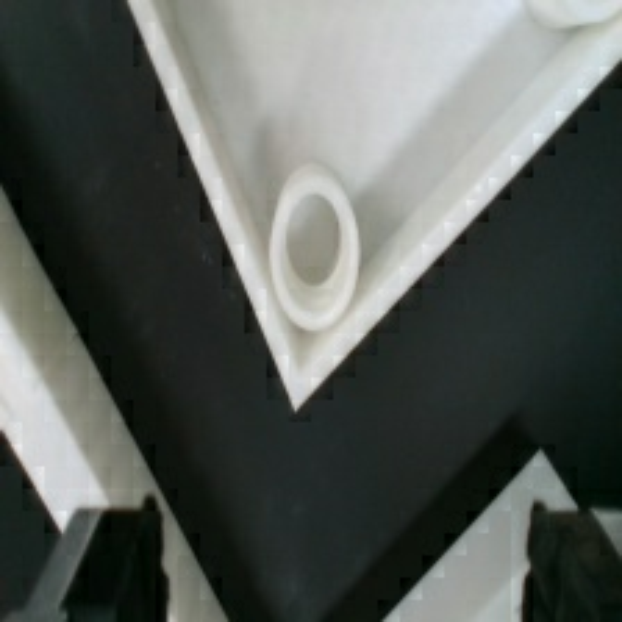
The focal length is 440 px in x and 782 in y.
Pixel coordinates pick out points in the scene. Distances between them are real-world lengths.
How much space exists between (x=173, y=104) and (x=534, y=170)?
145mm

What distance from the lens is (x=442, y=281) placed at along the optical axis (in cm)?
19.2

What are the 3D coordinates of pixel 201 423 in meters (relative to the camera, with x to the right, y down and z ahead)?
(-0.051, 0.030, 0.198)

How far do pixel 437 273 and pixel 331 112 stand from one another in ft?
0.198

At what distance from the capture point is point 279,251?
163 mm

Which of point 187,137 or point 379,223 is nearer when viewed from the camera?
point 187,137

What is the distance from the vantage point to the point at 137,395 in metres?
0.194

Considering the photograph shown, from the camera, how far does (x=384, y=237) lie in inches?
7.37

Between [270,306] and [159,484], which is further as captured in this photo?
[159,484]

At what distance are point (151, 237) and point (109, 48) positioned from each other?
4.4 centimetres

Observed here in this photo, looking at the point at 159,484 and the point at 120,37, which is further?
the point at 159,484

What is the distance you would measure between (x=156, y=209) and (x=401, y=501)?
13.2 cm

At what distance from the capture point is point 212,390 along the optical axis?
0.641 feet

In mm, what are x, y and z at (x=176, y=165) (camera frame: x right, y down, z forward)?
(-57, -32, 179)

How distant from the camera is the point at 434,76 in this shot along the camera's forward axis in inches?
6.99

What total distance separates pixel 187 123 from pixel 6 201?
0.081 metres

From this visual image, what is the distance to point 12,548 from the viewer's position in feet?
0.672

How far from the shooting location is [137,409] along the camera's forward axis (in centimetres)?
19.5

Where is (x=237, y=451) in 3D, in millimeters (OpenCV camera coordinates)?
(-36, 37, 201)

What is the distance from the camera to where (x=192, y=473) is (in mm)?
201
